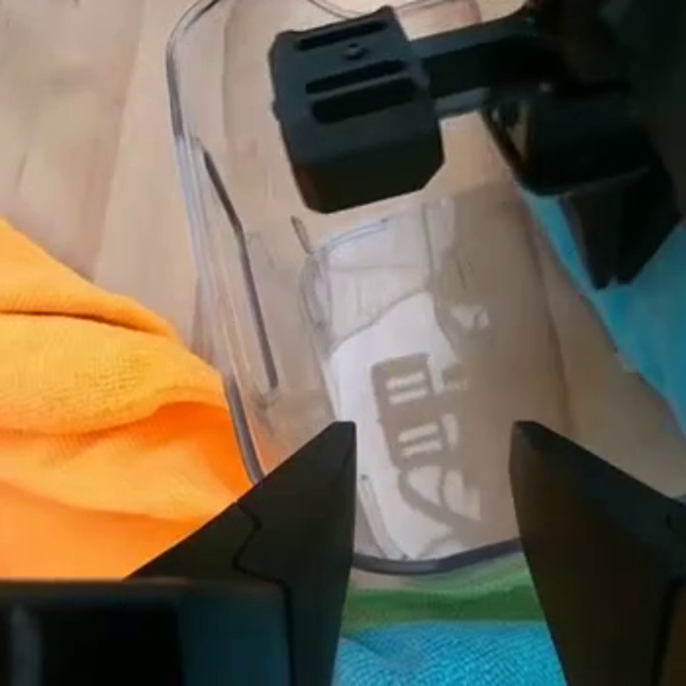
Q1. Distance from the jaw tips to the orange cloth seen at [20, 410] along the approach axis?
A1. 89 millimetres

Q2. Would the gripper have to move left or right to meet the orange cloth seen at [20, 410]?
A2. left

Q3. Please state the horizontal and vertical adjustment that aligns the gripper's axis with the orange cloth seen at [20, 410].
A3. left by 128 millimetres, down by 40 millimetres

